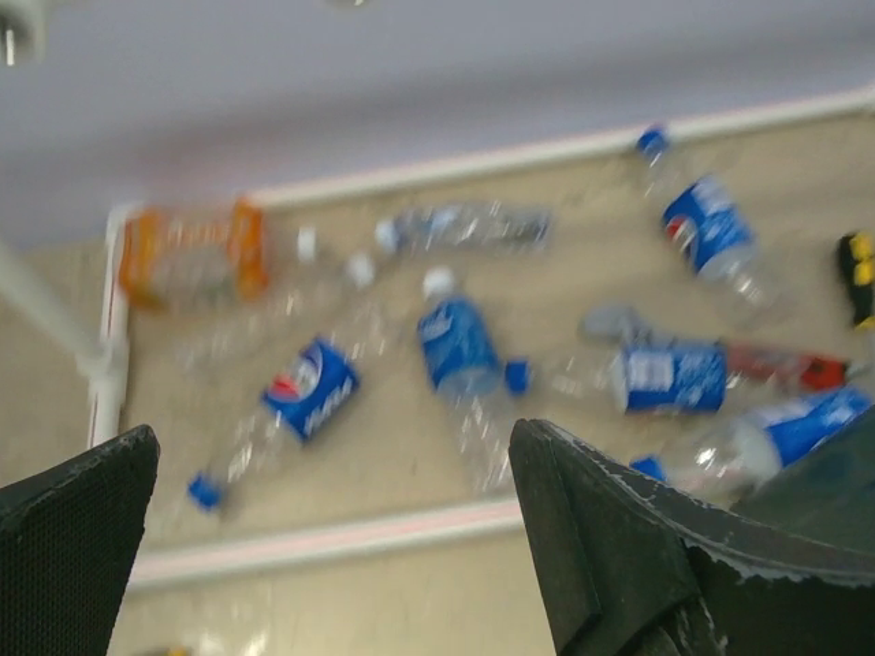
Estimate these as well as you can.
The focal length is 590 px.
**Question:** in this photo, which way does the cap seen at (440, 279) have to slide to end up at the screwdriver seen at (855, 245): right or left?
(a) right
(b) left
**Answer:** a

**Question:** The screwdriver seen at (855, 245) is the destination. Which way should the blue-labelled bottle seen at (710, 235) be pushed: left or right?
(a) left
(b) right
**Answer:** b

